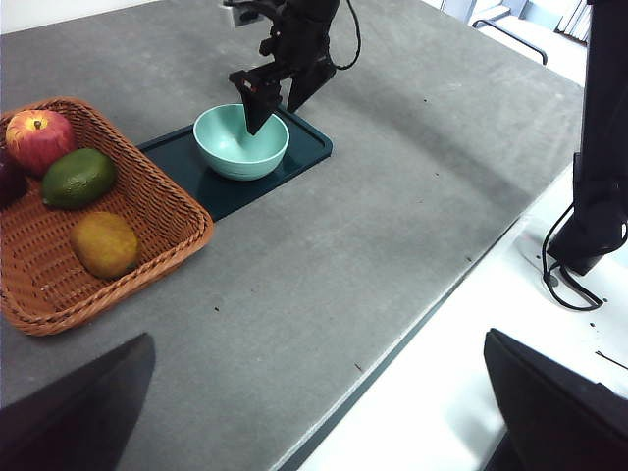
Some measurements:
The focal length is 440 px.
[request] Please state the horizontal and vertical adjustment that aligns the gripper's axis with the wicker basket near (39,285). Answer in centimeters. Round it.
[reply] left 28, down 13
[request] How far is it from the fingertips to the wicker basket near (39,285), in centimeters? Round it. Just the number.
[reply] 42
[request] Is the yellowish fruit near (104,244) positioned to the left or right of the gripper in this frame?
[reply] left
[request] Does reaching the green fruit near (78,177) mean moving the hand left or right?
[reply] left
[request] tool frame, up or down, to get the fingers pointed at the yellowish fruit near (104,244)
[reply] down
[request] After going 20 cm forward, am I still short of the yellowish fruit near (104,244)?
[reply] Yes
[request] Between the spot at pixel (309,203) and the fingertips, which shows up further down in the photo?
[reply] The fingertips
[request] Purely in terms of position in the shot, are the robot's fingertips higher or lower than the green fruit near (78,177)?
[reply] Lower
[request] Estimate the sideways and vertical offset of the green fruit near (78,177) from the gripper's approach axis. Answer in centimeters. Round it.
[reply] left 26, down 4
